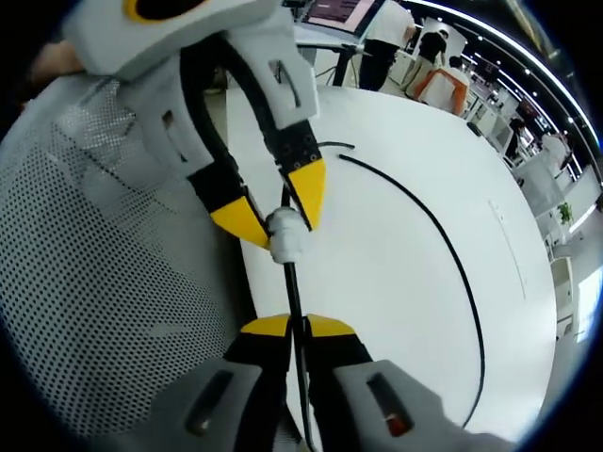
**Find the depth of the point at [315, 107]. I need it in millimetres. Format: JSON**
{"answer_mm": 80}

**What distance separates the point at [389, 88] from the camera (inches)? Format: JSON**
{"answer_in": 110.2}

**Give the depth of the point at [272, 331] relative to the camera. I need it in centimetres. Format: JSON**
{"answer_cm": 8.3}

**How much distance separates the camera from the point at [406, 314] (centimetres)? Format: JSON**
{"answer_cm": 19.3}

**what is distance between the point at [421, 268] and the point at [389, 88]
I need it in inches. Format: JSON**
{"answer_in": 158.5}

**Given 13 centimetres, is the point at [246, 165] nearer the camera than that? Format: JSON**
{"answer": false}

